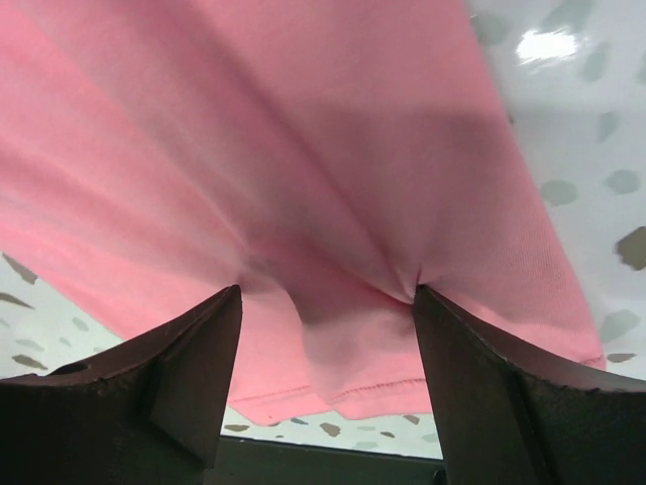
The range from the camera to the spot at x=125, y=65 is 4.1 inches.
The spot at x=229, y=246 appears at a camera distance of 5.6 inches.
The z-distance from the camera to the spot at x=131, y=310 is 7.1 inches.
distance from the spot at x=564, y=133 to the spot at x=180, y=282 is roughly 5.6 inches
